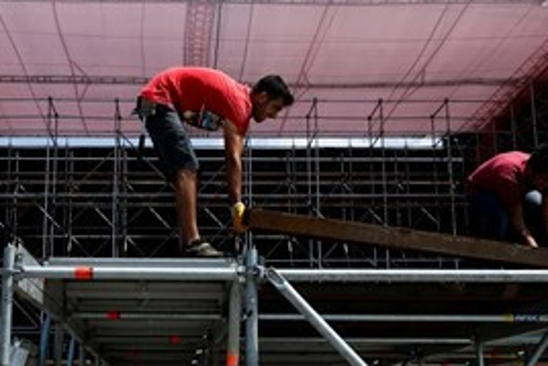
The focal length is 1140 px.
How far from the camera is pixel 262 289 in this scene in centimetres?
593

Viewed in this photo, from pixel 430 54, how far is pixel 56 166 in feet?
26.5

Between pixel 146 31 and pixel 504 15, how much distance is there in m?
5.60

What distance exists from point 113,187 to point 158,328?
1327cm

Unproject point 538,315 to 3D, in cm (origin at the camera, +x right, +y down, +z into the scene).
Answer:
(158, 79, 703)

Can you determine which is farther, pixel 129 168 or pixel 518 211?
pixel 129 168

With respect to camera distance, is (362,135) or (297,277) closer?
(297,277)

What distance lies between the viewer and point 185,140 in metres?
6.07

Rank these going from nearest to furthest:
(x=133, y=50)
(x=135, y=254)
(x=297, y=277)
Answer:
(x=297, y=277) < (x=133, y=50) < (x=135, y=254)

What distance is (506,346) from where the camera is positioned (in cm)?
965

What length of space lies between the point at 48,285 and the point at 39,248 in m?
17.4

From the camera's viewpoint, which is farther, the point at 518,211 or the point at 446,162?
the point at 446,162

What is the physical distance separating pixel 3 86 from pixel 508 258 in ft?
54.4

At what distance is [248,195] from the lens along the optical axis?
71.4 ft

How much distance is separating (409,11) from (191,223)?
12131mm

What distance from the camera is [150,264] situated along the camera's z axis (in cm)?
533

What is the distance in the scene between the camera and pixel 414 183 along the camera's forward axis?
22.0m

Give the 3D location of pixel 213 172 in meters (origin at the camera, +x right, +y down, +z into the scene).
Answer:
(-1.26, -0.21, 23.72)

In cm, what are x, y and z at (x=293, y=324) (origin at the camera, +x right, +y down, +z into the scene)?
(13, 96, 788)

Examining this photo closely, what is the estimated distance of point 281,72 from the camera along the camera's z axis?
20.4 metres

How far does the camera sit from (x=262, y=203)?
23.8 m

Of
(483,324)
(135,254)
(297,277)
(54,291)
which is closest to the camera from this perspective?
(297,277)

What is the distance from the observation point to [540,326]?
7.27 m
